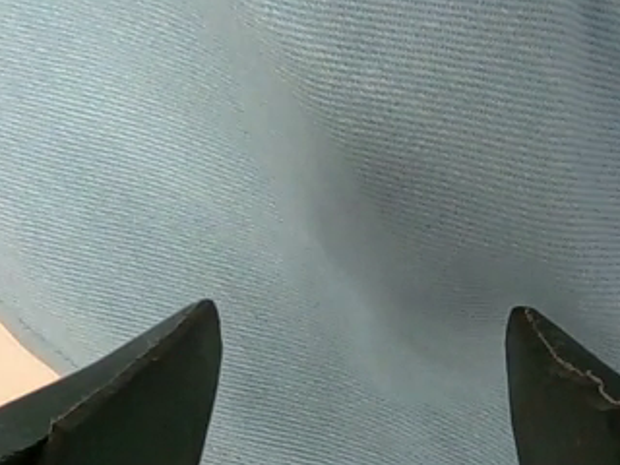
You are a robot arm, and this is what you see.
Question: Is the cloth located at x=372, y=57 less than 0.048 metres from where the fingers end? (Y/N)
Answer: N.

